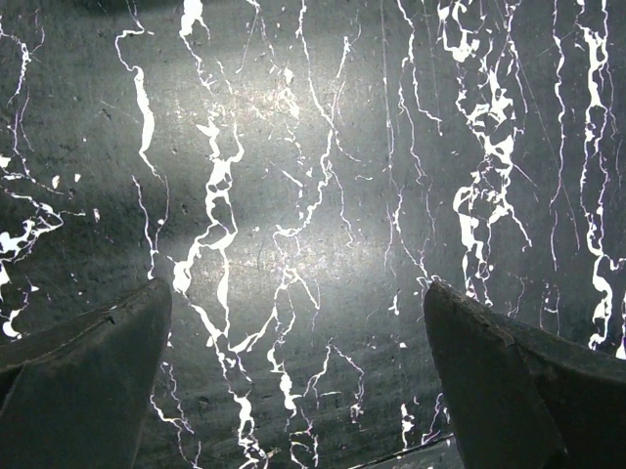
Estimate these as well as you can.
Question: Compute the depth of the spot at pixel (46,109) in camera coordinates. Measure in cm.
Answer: approx. 23.2 cm

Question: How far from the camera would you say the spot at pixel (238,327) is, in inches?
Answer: approx. 11.4 in

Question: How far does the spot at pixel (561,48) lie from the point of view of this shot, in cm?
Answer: approx. 33.8 cm

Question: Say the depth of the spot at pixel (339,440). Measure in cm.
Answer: approx. 33.2 cm

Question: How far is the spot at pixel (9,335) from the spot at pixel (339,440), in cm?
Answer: approx. 24.3 cm

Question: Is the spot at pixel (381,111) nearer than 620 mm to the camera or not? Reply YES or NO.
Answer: YES

